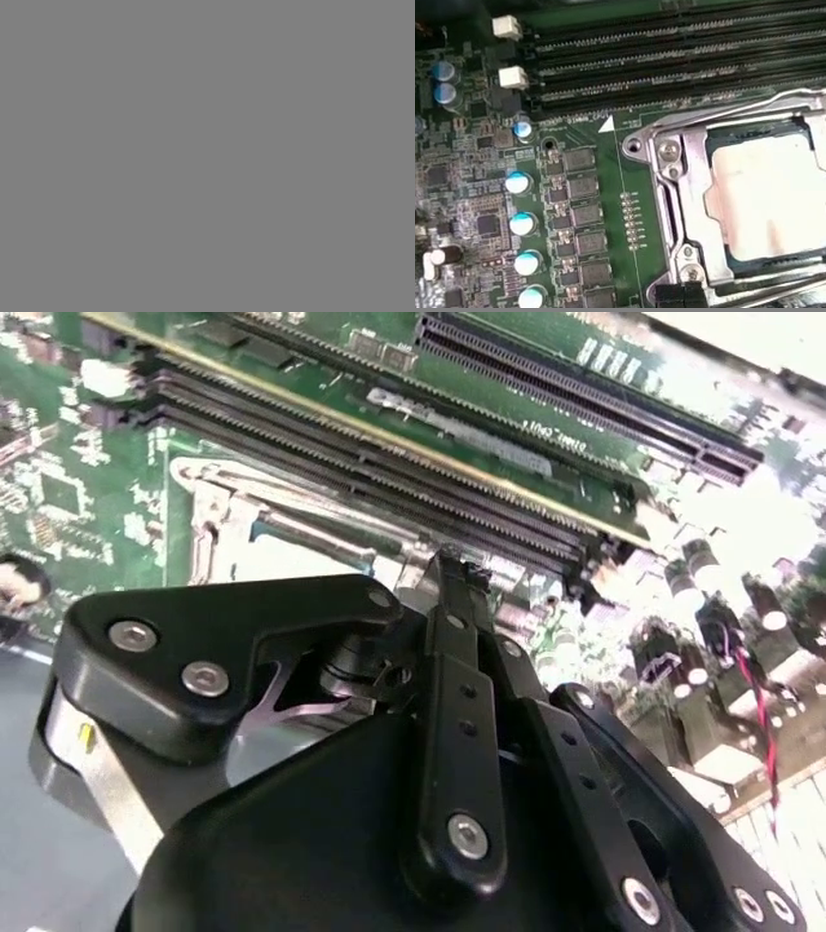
Input: How far is the motherboard near (453, 187) away from the point at (801, 36)?
a) 22.2 cm b) 32.5 cm c) 10.3 cm d) 15.1 cm
Output: d
Input: The motherboard near (453, 187) is how far from the camera?
a) 18.4 cm b) 62.1 cm c) 33.8 cm
Output: a
Input: Where along the depth axis is the point at (669, 25), counting from the camera?
a) 163.2 cm b) 19.2 cm c) 79.9 cm d) 39.1 cm
Output: b
Input: Find the distance between the point at (445, 129) and the camera.
a) 12.1 cm b) 18.7 cm
Output: b
Input: What's the distance to the point at (682, 155) from the camera position?
a) 11.0 cm b) 18.1 cm c) 29.9 cm
Output: b
Input: Let me know the depth of the point at (528, 2).
a) 8.8 cm b) 19.0 cm
Output: b
